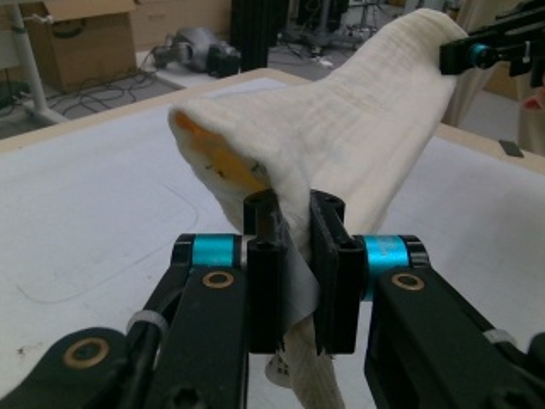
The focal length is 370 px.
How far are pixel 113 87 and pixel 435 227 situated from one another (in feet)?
7.952

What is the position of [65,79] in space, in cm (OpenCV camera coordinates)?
(-124.0, -75.0, 214.1)

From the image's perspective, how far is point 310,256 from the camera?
10.2cm

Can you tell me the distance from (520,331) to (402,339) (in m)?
0.246

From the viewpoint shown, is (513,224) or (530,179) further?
(530,179)

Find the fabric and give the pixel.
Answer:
[336, 145]

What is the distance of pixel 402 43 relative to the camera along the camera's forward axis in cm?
27.4

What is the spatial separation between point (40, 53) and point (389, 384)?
2636 mm

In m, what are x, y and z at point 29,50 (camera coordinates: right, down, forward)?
(-1.098, -0.698, 1.606)

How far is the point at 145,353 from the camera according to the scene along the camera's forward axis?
0.059 metres

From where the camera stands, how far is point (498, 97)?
2.736m

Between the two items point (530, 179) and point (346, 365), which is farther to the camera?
point (530, 179)

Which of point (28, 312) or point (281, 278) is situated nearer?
point (281, 278)

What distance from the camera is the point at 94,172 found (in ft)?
1.170

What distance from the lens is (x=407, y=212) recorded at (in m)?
0.352

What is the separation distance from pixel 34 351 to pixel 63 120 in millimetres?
1815

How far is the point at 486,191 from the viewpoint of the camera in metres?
0.396

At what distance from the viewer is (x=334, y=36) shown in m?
3.511
